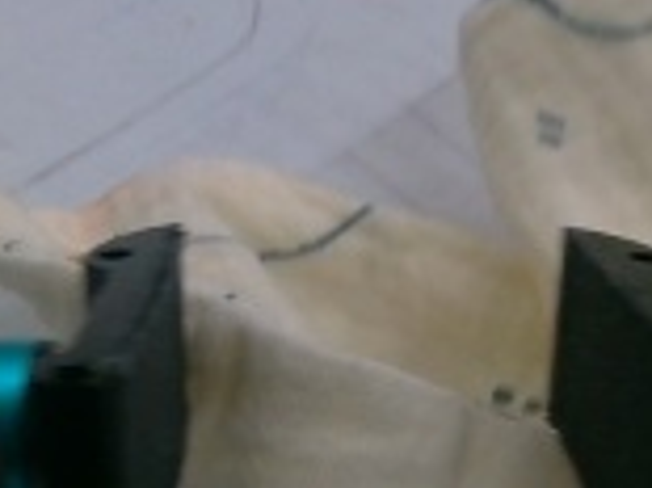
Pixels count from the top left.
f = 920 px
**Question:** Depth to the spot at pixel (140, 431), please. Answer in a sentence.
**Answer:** The distance between the camera and the spot at pixel (140, 431) comes out to 78 millimetres.

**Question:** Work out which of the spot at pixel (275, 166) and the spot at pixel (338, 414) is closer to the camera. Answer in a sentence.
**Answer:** Of the spot at pixel (275, 166) and the spot at pixel (338, 414), the one in front from the camera's view is the spot at pixel (338, 414).

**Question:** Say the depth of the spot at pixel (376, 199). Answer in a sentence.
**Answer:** The spot at pixel (376, 199) is at a depth of 180 millimetres.

